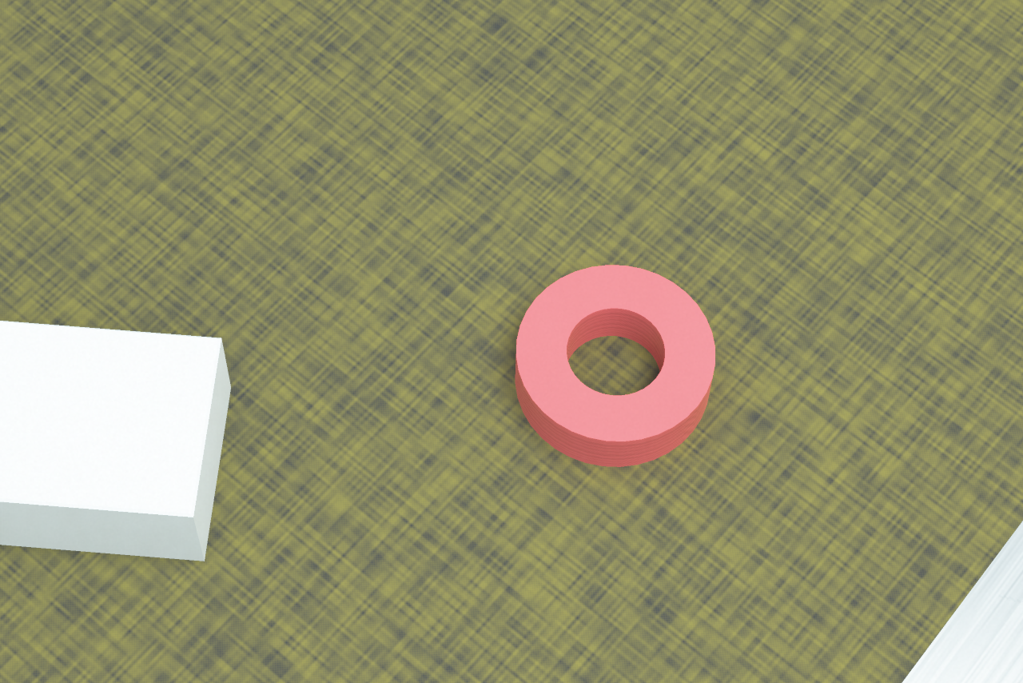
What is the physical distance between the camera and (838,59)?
0.84 m

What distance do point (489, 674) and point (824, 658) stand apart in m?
0.10

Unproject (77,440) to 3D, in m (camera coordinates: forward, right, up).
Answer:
(0.723, -0.134, -0.030)

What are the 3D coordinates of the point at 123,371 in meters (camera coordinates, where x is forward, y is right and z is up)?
(0.734, -0.122, -0.009)

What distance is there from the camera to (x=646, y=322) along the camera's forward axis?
0.77 metres

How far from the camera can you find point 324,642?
2.399ft

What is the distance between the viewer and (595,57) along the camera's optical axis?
83.7 cm

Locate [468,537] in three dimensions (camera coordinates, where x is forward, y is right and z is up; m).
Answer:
(0.749, -0.014, -0.063)

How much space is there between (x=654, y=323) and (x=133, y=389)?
170mm

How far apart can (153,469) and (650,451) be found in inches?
6.25

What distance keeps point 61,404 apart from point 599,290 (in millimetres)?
178

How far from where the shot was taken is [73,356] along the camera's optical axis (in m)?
0.74

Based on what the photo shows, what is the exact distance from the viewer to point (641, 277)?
30.44 inches

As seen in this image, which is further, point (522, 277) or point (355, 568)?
point (522, 277)

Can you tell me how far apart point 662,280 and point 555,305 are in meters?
0.04

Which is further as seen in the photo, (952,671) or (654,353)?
(654,353)

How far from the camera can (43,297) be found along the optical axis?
78.7 cm

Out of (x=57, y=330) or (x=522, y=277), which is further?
(x=522, y=277)

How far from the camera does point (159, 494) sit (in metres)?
0.71

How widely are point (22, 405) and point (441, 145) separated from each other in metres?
0.18

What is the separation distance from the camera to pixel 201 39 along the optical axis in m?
0.84
